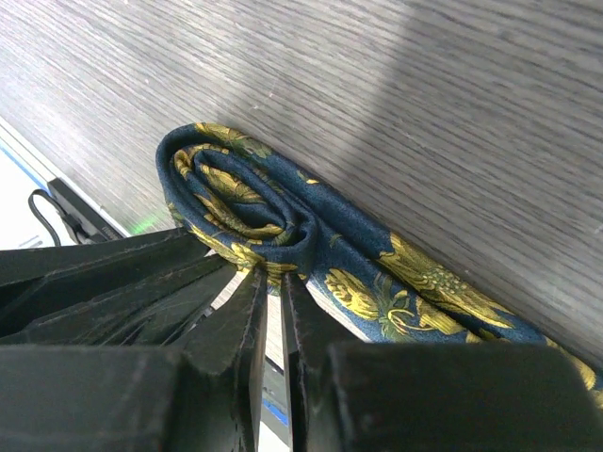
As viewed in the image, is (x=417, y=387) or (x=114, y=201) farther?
(x=114, y=201)

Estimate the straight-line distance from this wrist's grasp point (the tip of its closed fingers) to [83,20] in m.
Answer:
0.141

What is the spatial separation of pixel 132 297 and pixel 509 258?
0.105 metres

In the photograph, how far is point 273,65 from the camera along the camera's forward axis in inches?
4.61

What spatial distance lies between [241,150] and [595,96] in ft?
0.324

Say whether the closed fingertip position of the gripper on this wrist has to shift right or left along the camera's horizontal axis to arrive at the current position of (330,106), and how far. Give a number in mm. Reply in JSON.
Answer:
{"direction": "right", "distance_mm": 18}

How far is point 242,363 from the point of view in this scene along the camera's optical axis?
7.2 centimetres

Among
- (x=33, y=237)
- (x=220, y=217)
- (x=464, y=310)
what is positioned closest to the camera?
(x=464, y=310)

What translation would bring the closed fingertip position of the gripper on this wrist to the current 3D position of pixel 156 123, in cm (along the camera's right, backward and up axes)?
(-5.5, -3.2, 6.6)

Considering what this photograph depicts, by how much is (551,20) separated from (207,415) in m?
0.083

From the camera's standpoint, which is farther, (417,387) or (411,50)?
(411,50)

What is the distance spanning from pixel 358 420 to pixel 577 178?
7.5cm

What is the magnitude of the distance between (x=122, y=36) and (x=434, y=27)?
130 mm

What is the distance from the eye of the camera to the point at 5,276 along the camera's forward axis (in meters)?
0.108

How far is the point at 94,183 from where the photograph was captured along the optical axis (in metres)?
0.287

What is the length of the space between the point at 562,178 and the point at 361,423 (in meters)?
0.075

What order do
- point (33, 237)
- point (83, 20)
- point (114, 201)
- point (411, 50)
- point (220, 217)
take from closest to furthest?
point (411, 50)
point (220, 217)
point (83, 20)
point (114, 201)
point (33, 237)

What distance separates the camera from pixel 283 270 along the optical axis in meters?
0.132

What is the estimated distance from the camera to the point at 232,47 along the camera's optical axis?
12.4 centimetres

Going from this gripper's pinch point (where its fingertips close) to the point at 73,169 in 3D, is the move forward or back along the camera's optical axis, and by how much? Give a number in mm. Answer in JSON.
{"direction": "forward", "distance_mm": 155}

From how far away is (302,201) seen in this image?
135 mm

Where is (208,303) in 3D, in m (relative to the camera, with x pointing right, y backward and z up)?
(-0.034, -0.148, -0.029)

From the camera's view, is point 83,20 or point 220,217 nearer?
point 220,217

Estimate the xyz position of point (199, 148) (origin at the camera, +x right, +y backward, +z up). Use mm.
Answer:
(-36, -142, 27)

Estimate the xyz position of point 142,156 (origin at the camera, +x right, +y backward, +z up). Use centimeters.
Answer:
(-8.3, -20.9, 3.6)

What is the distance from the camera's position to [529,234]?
0.313 ft

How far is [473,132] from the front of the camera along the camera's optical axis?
91 mm
